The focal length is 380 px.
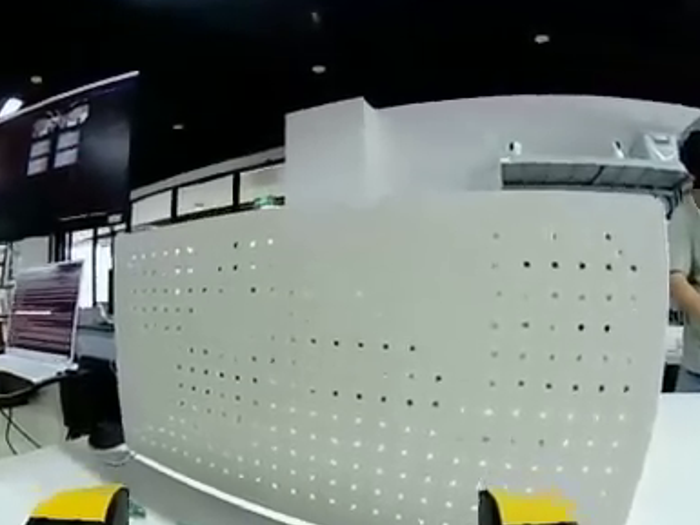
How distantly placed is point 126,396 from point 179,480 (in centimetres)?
16.7

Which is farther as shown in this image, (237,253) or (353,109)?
(353,109)

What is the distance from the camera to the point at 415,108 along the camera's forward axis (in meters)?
2.954

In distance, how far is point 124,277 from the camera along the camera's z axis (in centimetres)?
52.2

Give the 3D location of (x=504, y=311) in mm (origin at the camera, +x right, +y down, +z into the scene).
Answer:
(136, 39, 316)

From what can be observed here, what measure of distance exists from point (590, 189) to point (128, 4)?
3.389 m

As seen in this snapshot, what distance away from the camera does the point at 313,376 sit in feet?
1.259

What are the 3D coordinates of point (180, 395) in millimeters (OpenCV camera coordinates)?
(-226, 177, 461)

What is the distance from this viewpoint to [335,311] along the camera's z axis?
0.378 metres

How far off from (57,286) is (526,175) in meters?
2.485

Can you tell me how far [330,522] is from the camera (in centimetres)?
36.3

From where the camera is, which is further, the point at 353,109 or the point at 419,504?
the point at 353,109

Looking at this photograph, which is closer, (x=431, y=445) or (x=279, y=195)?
(x=431, y=445)

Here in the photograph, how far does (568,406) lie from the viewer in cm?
28.5

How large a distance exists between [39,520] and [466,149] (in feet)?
9.928

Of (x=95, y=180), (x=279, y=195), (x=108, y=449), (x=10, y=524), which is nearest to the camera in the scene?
(x=10, y=524)

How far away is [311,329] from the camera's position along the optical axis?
0.388m

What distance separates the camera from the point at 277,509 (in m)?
0.391

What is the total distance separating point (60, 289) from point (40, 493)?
0.525 m

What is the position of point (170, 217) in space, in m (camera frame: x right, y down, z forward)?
(-2.274, -0.636, 4.536)

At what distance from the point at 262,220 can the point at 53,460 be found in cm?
52.8

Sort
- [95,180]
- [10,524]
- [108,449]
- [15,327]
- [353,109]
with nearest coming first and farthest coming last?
[10,524] < [108,449] < [95,180] < [15,327] < [353,109]

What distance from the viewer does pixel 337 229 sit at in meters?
0.383
